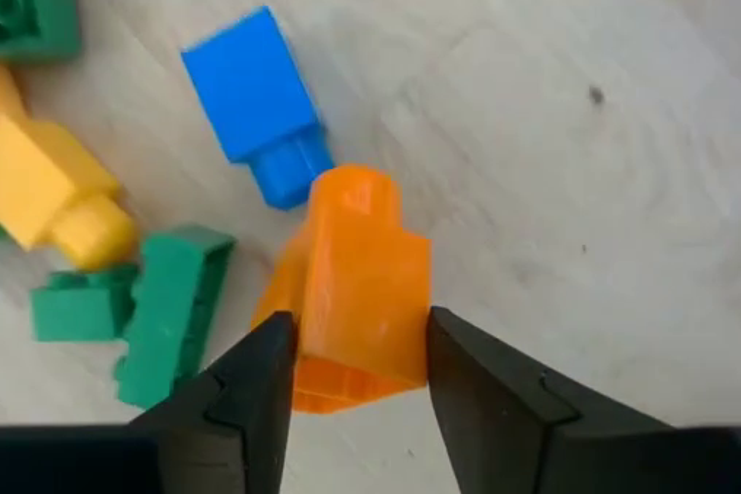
Q: Would the orange brick located at (352,298) need a longer hook than the blue brick located at (258,101) to pull it in to the camera? Format: JSON
A: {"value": "no"}
Q: Suppose we store range-from-camera for the orange brick located at (352,298) and the blue brick located at (258,101). Which gets the maximum of the two ranges, the blue brick located at (258,101) or the orange brick located at (352,298)? Format: JSON
A: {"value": "the blue brick"}
